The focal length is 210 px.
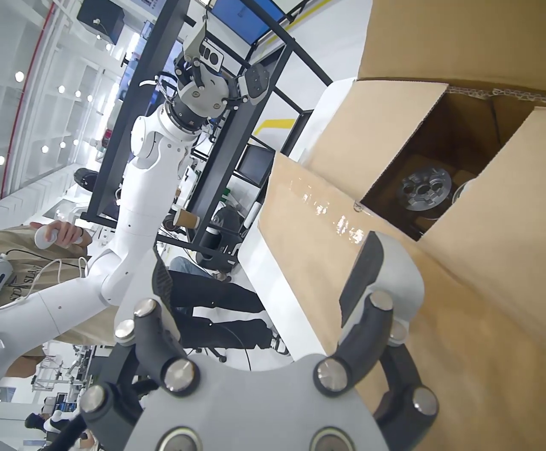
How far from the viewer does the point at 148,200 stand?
0.41 meters

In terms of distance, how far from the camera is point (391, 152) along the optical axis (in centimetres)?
17.5

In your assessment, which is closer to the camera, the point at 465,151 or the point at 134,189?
the point at 465,151

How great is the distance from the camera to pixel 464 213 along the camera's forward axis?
4.86 inches

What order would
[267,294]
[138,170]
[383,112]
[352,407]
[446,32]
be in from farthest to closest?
[267,294] → [138,170] → [383,112] → [446,32] → [352,407]

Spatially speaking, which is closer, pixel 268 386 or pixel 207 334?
pixel 268 386

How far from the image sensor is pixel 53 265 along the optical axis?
66.4 centimetres

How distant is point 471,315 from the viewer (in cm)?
10.2

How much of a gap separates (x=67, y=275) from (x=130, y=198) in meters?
0.54

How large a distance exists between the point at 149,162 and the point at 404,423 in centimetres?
45.7

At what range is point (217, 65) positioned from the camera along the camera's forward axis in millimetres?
351

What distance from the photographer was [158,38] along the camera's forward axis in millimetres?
501

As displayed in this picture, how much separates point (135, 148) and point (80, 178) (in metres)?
1.29

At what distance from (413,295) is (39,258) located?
1.02 m

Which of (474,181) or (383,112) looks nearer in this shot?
(474,181)

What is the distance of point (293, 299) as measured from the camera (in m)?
0.43

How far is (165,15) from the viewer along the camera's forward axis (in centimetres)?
48.0

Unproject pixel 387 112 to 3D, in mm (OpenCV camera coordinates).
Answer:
(118, -108, 191)

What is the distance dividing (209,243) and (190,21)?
1148 mm

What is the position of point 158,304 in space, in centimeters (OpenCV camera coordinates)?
(-4.2, 3.1, 8.0)

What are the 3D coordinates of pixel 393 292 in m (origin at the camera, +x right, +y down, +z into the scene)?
(0.049, 0.026, 0.076)

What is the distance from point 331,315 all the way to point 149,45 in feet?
2.41

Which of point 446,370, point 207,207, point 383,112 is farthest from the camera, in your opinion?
point 207,207
